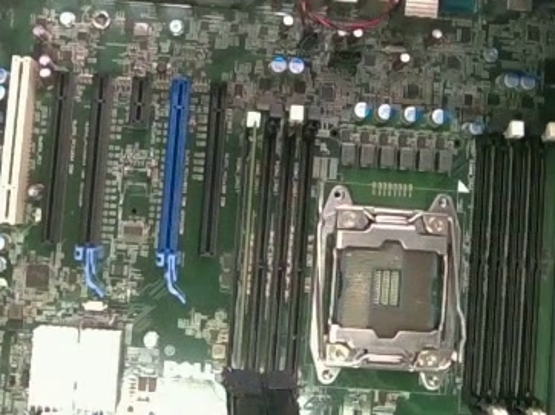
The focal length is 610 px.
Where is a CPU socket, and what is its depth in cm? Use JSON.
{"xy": [387, 274], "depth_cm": 31.6}
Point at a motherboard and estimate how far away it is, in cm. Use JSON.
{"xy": [206, 190], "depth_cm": 31.2}
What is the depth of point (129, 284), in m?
0.32
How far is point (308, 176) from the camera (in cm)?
31.7
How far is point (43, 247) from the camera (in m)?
0.32
